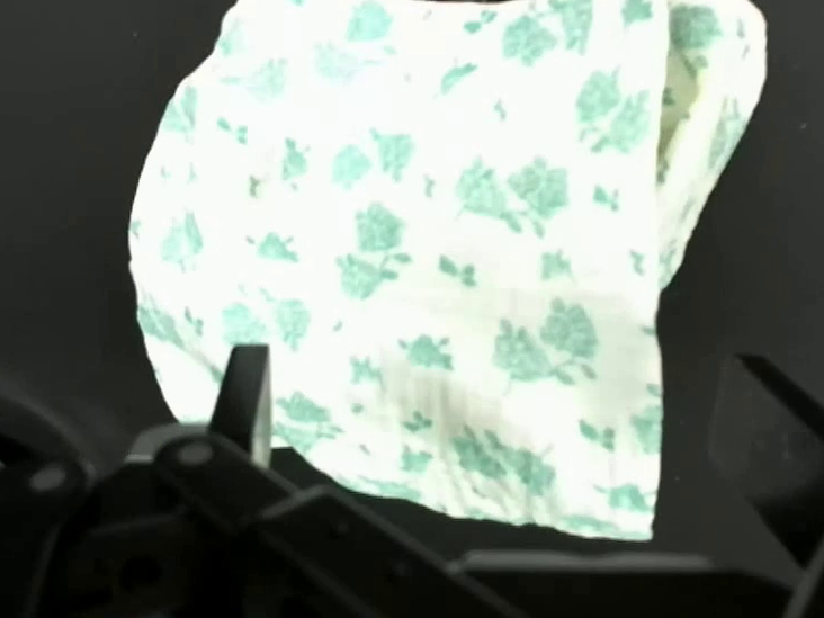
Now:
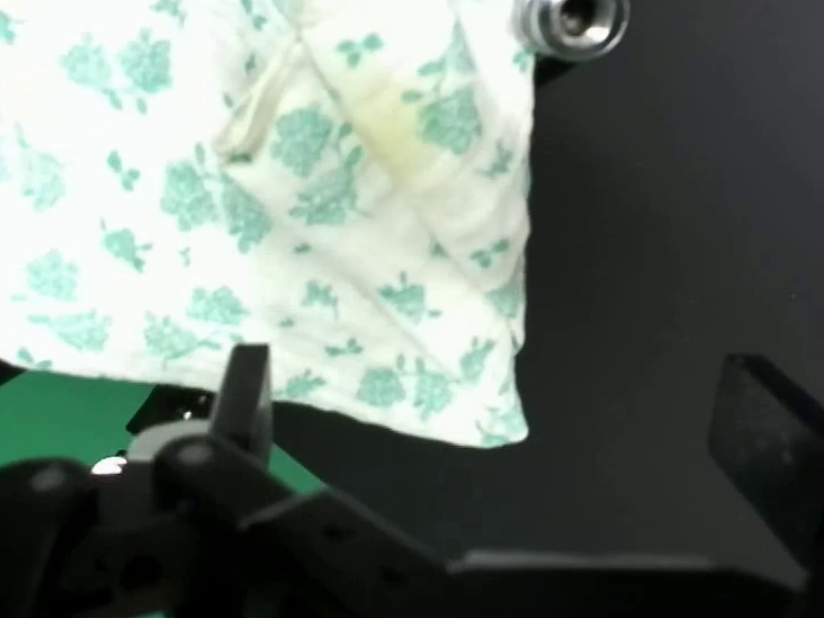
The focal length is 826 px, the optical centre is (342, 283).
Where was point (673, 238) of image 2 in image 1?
out of view
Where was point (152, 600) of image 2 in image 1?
on the gripper
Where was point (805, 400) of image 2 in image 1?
on the gripper
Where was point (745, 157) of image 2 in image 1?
out of view
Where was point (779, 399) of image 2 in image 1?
on the gripper
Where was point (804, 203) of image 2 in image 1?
out of view
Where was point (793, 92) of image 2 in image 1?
out of view
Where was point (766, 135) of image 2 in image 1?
out of view
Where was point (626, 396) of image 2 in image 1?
out of view
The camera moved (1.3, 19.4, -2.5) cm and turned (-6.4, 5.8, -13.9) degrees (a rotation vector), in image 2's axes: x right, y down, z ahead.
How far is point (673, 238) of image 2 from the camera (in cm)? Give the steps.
In image 1: out of view, so can't triangulate
Depth by eye ≈ 34.8 cm
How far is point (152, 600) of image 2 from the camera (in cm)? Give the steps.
In image 1: it moves with the camera, so can't triangulate
Depth by eye ≈ 11.6 cm
